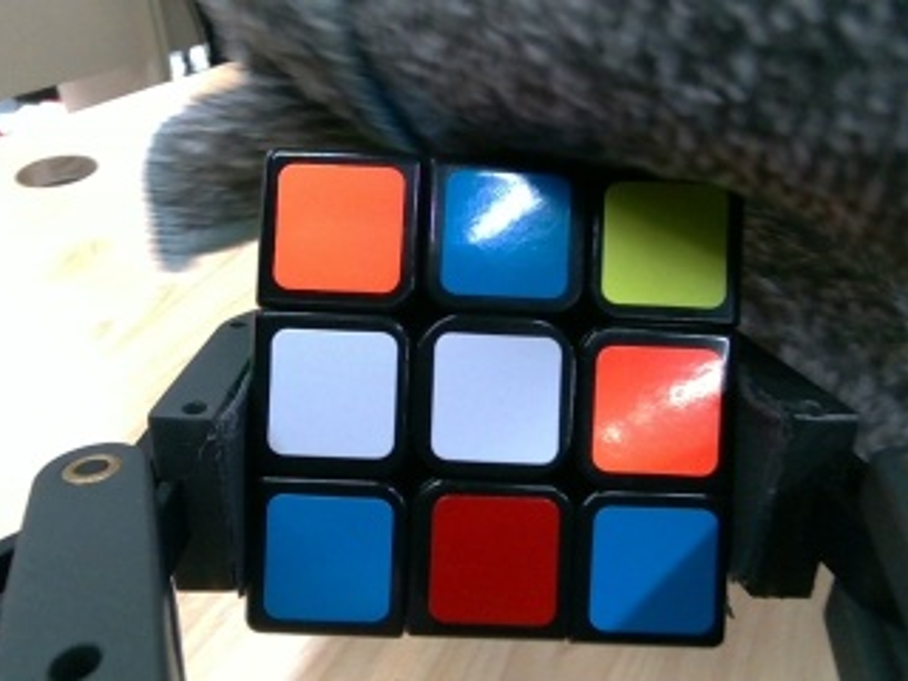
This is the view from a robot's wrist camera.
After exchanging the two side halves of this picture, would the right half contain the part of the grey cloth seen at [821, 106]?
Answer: no
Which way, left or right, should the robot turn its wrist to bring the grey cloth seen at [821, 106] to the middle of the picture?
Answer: right
